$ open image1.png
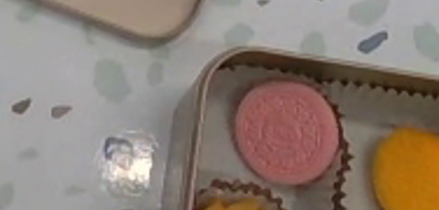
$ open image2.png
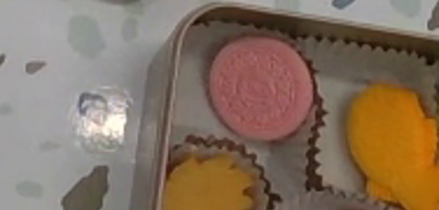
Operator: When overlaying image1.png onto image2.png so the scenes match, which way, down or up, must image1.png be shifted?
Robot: up
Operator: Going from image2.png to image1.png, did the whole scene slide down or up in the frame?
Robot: down
